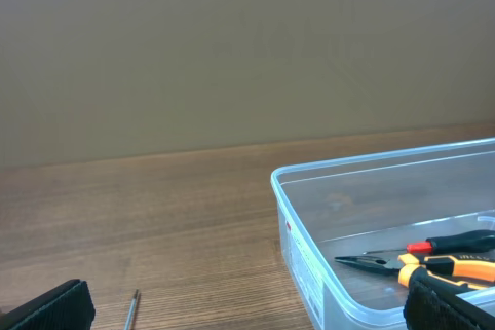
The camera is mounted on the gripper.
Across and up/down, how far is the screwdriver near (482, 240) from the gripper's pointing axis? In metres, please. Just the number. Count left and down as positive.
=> [-0.238, 0.135]
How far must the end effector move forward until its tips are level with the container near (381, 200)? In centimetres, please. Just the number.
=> 25.3
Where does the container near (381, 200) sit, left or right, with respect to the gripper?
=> right
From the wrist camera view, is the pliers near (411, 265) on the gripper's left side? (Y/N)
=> N
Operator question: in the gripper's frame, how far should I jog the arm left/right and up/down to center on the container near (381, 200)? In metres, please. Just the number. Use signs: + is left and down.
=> [-0.146, 0.115]
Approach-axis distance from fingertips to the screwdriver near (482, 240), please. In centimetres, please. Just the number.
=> 20.7
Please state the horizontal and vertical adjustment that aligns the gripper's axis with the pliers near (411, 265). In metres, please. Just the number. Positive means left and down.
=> [-0.151, 0.140]
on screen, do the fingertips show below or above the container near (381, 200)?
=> below
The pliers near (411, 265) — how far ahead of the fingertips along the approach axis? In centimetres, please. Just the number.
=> 17.4
